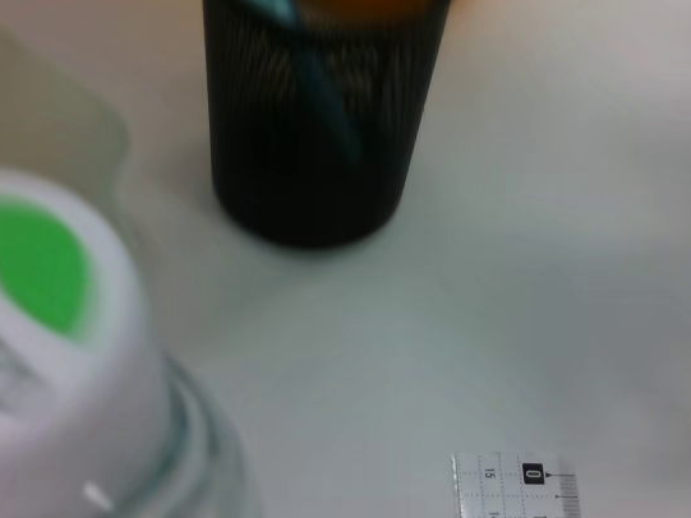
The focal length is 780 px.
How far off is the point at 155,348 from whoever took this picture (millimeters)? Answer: 277 mm
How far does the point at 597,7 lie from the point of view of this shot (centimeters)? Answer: 43.5 cm
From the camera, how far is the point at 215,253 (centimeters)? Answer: 30.7 cm
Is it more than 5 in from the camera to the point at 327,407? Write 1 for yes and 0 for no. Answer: 1
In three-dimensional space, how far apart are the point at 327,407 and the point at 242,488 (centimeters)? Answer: 4.1 cm
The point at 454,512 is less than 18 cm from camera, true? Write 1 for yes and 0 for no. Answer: 0
